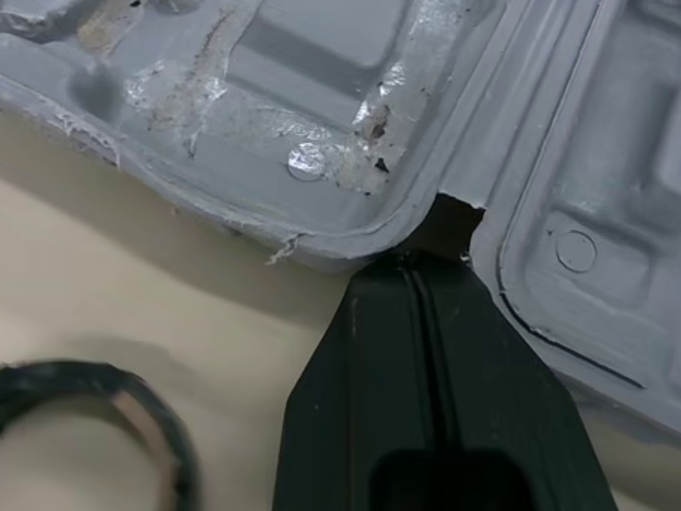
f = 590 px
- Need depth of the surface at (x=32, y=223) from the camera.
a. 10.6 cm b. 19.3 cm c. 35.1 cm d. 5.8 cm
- a.
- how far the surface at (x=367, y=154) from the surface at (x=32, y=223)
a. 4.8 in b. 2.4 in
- b.
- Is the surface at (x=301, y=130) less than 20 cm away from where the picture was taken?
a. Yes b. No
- a.
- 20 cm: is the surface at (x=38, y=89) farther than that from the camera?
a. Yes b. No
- b.
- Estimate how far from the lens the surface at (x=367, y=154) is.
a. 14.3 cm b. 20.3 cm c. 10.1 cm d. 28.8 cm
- c.
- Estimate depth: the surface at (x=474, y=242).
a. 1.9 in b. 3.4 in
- b.
